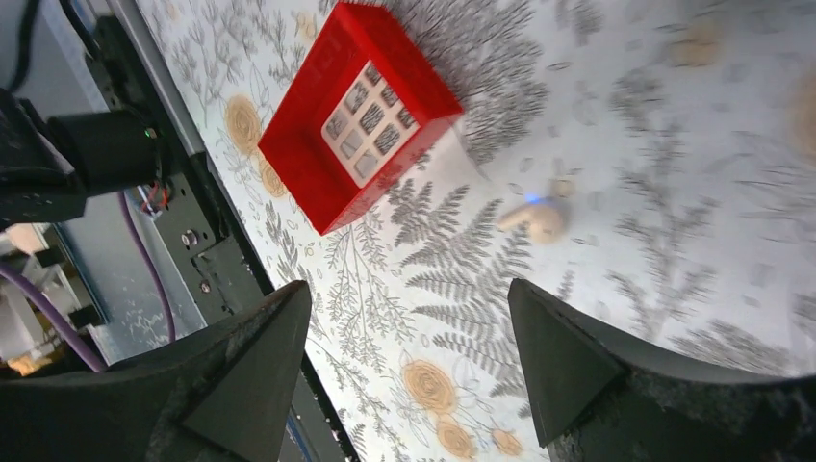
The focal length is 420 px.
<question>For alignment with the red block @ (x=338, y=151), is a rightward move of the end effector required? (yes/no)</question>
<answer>no</answer>
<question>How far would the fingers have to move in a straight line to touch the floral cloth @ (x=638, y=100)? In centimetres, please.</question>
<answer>10.9 cm</answer>
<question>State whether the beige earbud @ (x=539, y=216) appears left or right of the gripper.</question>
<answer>right</answer>
